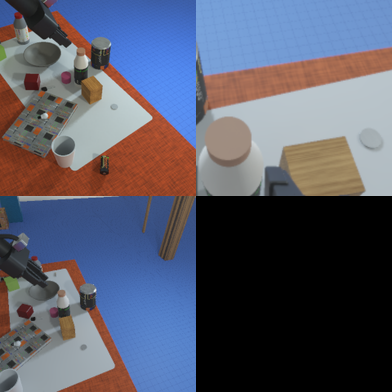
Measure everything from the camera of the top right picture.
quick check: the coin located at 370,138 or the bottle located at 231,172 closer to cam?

The bottle

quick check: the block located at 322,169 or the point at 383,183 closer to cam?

The block located at 322,169

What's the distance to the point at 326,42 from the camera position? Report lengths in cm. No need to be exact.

128 cm

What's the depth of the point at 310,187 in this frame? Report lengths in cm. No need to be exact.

29 cm

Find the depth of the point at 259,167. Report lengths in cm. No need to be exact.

25 cm

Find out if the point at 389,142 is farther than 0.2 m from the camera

Yes

